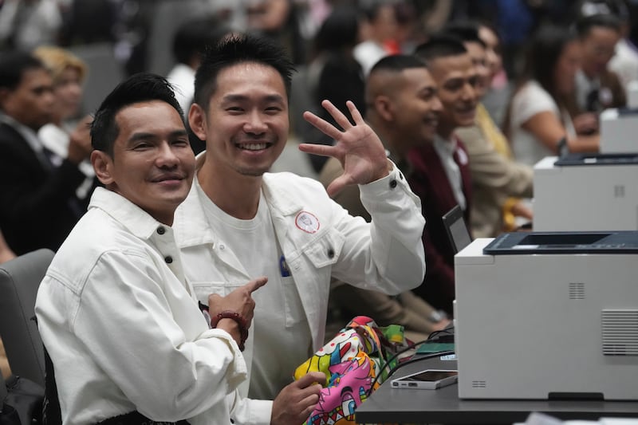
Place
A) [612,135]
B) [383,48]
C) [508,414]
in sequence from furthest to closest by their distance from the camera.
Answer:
[383,48] > [612,135] > [508,414]

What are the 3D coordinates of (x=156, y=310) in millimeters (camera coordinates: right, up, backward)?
(-349, -211, -4560)

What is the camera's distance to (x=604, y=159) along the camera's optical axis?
7065 millimetres

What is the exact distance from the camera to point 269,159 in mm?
5828

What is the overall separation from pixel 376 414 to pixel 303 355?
4.99 ft

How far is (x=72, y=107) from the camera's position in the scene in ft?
40.5

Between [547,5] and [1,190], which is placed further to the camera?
[547,5]

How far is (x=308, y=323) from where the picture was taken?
19.7 feet

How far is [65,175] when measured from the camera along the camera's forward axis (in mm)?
8873

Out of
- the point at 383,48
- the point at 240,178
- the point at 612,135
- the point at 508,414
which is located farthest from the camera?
the point at 383,48

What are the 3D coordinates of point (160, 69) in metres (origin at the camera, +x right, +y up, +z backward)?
(-1.58, 1.43, -21.22)

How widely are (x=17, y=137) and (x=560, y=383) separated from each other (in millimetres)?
5476

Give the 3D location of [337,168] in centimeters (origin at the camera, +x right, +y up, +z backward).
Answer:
(6, 15, -727)

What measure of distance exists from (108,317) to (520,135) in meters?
8.15

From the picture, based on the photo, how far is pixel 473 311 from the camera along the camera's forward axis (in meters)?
4.63

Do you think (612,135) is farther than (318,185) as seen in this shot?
Yes

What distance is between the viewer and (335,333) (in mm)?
6950

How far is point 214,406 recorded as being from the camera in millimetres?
4837

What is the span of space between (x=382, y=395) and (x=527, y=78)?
8.17 metres

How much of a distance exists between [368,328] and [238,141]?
634 mm

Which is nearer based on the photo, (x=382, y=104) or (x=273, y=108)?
(x=273, y=108)

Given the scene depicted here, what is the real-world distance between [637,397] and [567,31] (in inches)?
369

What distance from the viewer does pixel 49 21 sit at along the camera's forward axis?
21.8m
